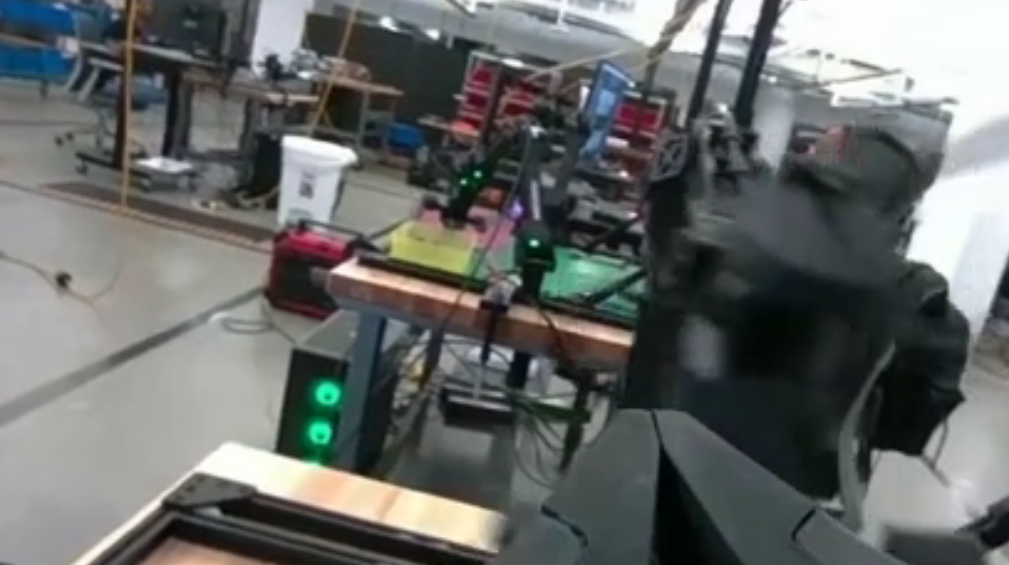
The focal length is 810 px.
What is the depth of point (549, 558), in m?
0.066
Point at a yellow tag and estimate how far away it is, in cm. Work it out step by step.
Location: (437, 249)
Endpoints: (389, 240), (475, 253)
Apparent size = √((475 - 389)² + (253 - 240)²) = 87 px
True size ≈ 21.4 cm
Distance = focal length · true size / apparent size = 810 · 21.4 / 87 = 199.2 cm
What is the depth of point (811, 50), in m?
5.064
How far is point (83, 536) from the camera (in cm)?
203.9
